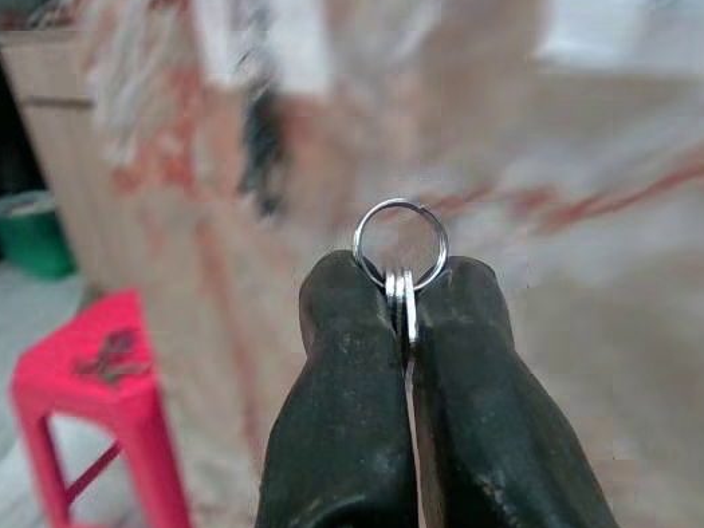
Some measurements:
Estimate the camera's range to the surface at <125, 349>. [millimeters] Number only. 823
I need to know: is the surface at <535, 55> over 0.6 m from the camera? no
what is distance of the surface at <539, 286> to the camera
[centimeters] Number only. 27.4
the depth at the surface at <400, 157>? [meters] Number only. 0.298
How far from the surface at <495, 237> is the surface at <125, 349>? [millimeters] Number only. 700
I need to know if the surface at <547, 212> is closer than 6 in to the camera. no
